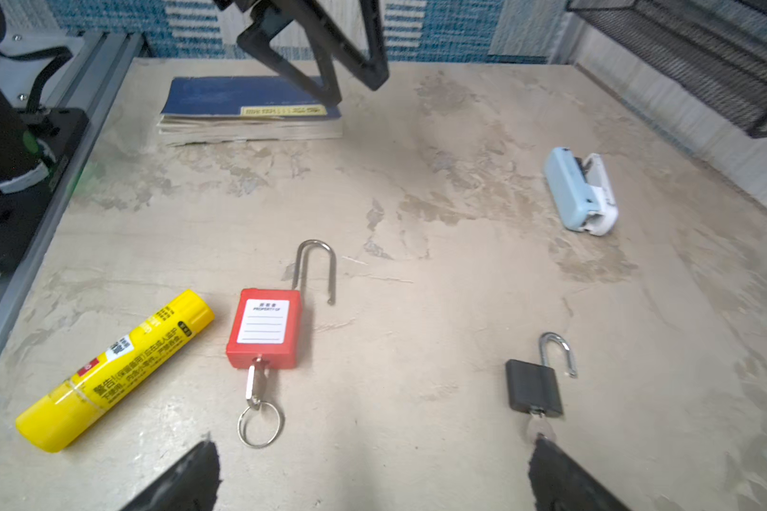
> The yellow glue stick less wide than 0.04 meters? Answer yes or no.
yes
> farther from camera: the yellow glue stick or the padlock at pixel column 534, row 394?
My answer is the padlock.
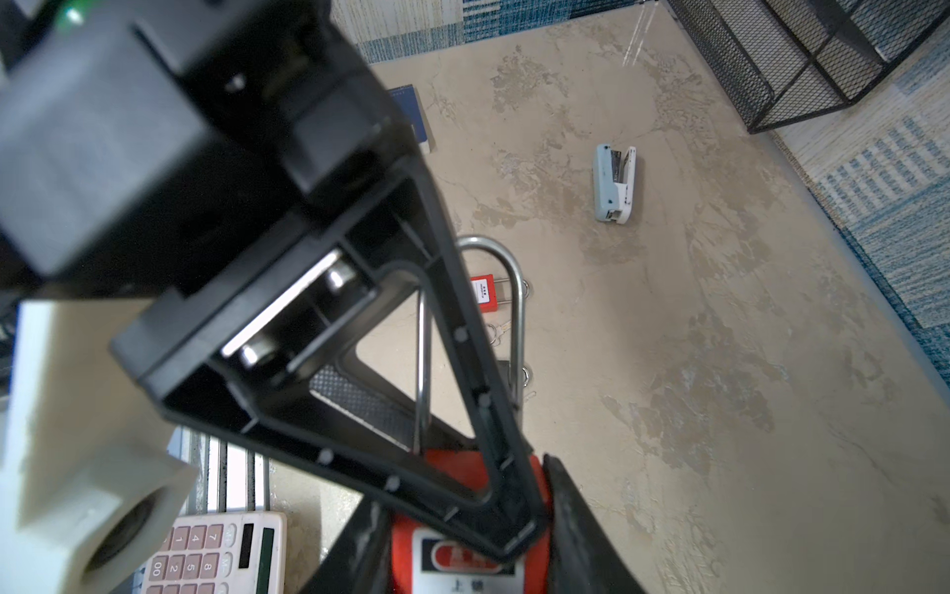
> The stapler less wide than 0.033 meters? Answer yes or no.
no
